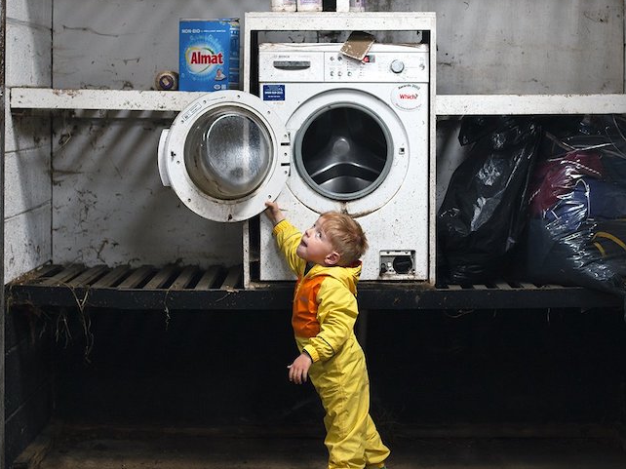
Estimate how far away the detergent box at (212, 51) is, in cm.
393.0
